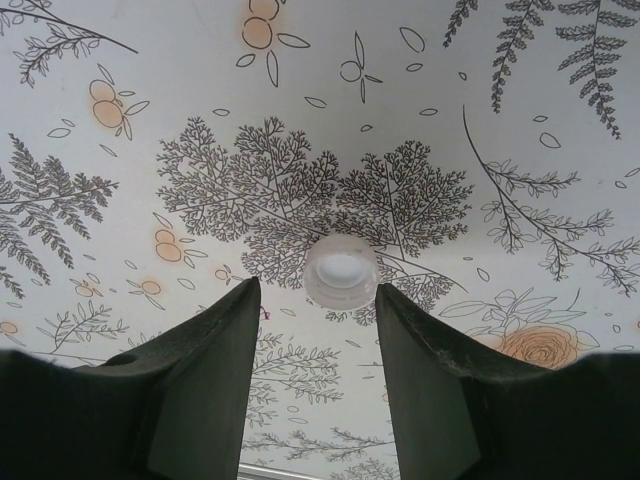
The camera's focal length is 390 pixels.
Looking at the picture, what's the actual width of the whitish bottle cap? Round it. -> approximately 3 cm
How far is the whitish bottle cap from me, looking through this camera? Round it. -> approximately 16 cm
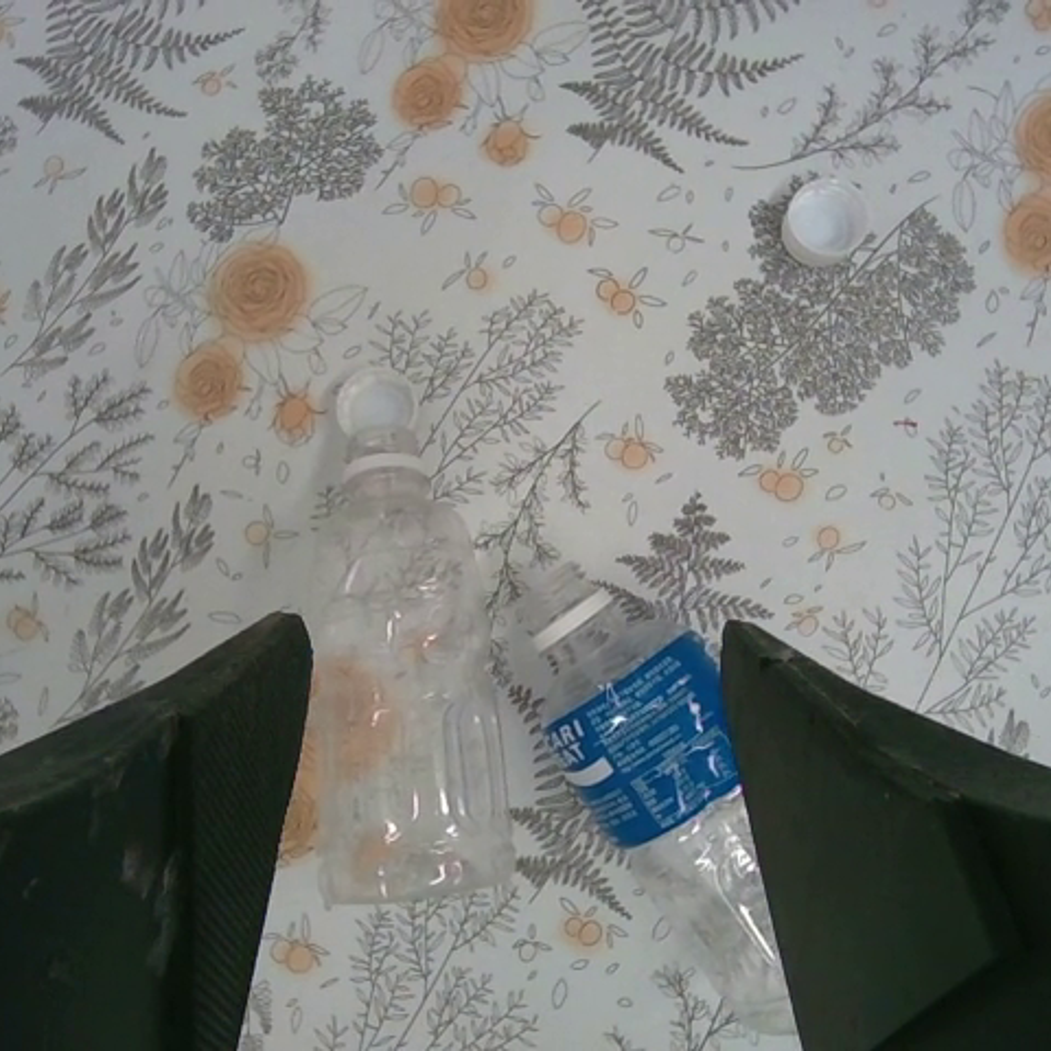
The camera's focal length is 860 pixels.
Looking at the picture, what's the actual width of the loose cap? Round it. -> approximately 3 cm
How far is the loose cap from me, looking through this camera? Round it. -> approximately 33 cm
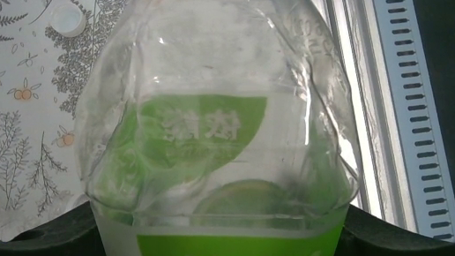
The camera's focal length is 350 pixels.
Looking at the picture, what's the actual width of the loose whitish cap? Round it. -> approximately 3 cm
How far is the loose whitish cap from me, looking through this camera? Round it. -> approximately 33 cm
